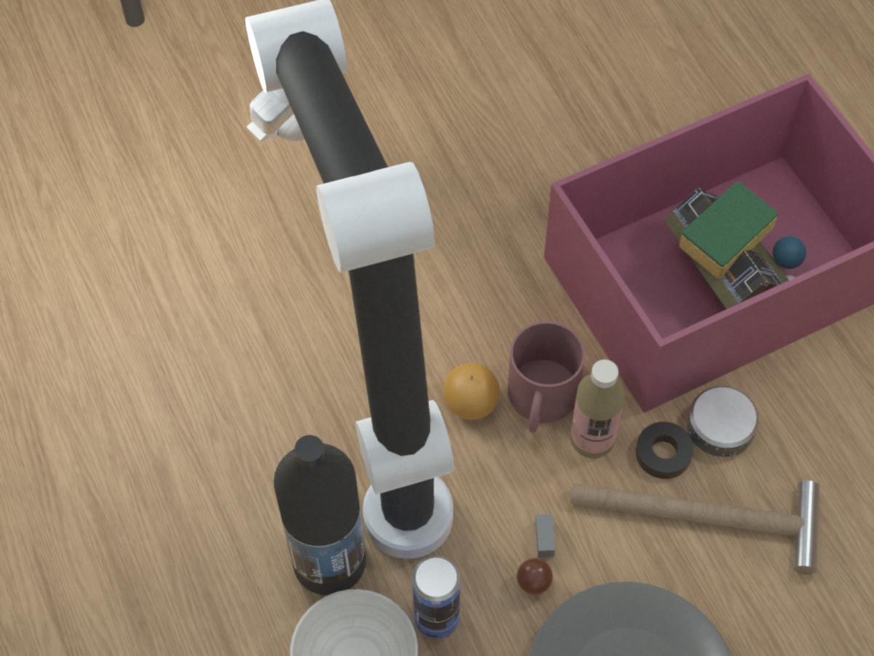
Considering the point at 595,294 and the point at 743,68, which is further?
the point at 743,68

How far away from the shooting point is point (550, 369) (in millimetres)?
1965

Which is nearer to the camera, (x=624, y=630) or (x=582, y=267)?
(x=624, y=630)

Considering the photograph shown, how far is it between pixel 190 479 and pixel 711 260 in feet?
2.289

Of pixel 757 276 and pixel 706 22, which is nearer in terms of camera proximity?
pixel 757 276

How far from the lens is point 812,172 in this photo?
207.1 cm

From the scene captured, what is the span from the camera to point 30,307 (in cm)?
202.0

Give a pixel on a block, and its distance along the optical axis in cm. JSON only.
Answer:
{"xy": [545, 536], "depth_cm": 183.4}

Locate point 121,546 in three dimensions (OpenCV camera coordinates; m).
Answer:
(-0.379, 0.262, 1.853)

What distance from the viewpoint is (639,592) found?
1.803m

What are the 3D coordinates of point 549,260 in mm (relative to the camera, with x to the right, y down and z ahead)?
(149, -89, 2037)

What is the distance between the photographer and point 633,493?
6.098 feet

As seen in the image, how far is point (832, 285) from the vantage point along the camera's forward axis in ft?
6.204

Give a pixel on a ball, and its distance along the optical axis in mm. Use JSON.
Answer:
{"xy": [789, 252], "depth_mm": 1964}

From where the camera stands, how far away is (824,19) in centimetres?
225.8

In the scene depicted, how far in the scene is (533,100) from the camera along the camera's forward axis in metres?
2.186

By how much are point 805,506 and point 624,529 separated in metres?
0.218

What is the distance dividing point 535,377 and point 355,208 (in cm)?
64.2

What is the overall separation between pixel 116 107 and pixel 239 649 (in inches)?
32.34
